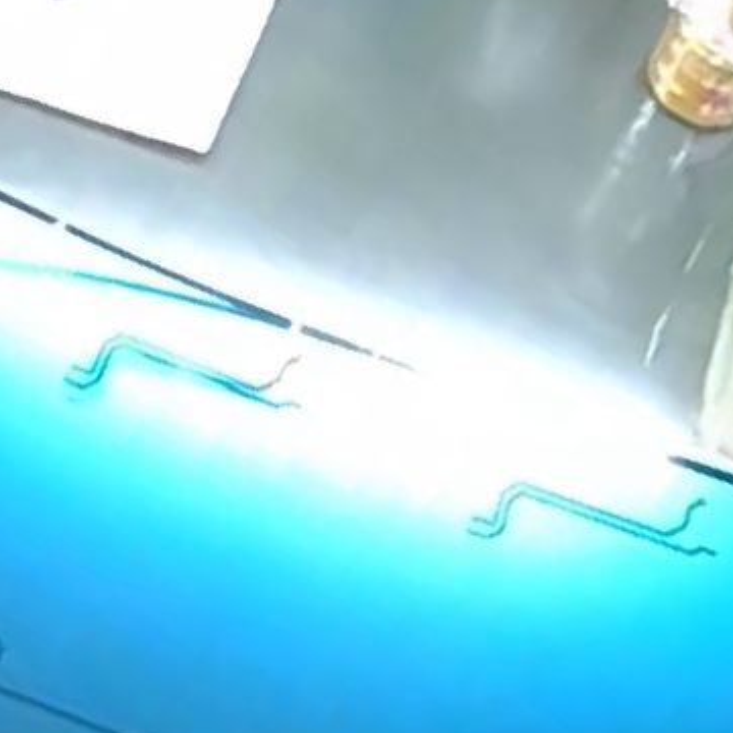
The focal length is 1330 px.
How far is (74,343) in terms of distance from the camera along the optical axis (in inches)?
19.66

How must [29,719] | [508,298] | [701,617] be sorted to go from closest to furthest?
[29,719]
[701,617]
[508,298]

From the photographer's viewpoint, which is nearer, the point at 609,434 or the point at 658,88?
the point at 609,434

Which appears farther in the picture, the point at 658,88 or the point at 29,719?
the point at 658,88

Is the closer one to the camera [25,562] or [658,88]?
[25,562]

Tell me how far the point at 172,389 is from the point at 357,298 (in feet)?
0.286

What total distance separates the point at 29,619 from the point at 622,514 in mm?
222

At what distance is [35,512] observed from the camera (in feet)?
1.575

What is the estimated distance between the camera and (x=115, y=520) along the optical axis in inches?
19.15

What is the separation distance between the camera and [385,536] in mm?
504

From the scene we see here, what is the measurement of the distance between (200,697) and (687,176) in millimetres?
305

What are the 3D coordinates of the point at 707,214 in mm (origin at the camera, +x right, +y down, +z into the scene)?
(143, -66, 588)

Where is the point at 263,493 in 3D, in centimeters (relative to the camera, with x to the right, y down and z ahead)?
(-3.9, 4.6, 50.0)

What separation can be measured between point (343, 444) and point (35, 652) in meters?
0.135

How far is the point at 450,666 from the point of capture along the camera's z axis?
1.608 feet

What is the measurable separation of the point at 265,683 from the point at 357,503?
73 millimetres

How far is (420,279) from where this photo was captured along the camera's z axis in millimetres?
557

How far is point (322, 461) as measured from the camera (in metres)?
0.507

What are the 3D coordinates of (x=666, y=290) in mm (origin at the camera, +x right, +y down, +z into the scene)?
(123, -33, 574)

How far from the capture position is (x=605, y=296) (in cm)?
57.1

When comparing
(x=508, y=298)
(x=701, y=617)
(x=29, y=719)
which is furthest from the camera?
(x=508, y=298)

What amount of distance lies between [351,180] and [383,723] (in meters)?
0.223

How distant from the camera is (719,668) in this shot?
504 mm
